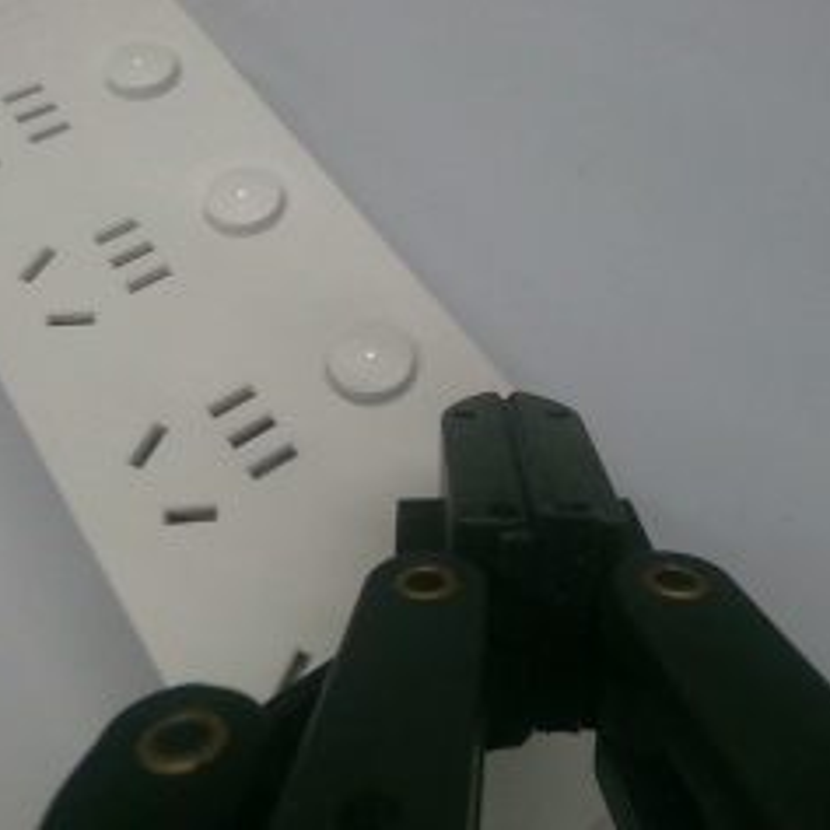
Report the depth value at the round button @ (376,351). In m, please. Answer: about 0.123m
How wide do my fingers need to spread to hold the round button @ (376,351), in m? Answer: about 0.014m
